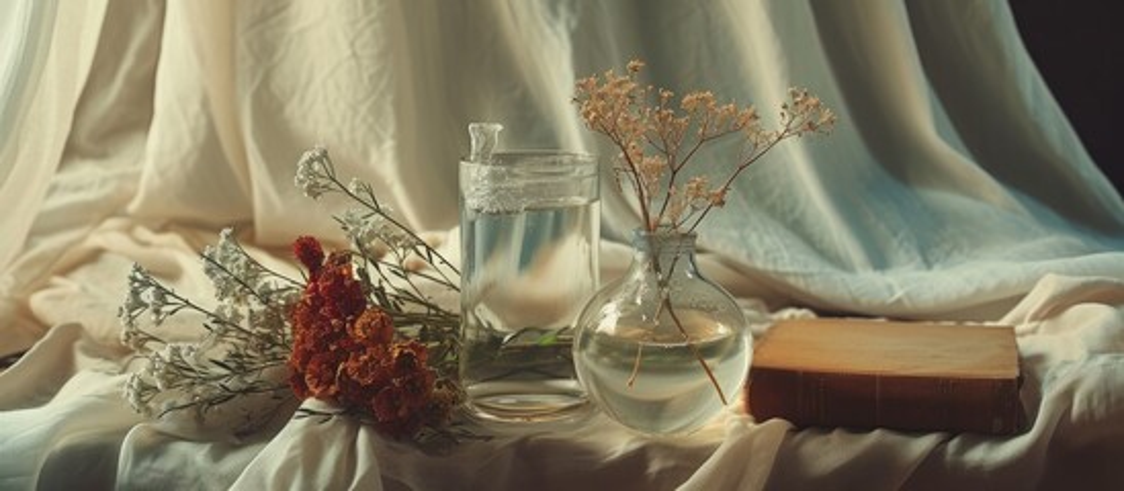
**What's the minimum gripper opening that fits around the glass bottle at (525, 277)?
a: 0.09 meters
b: 0.14 meters**
a

**How long is the glass bottle at (525, 277) in reality?
a: 0.26 meters
b: 0.19 meters**
b

**What is the longest measurement of the red dried flower at (357, 350)?
a: 0.10 meters
b: 0.15 meters
c: 0.07 meters**
b

**Check the length of the book with brown cover at (887, 375).
a: 0.26 meters
b: 0.18 meters**
b

**Could a parallel gripper set to 0.05 meters close around the round glass vase at (662, 340)?
a: No
b: Yes**
a

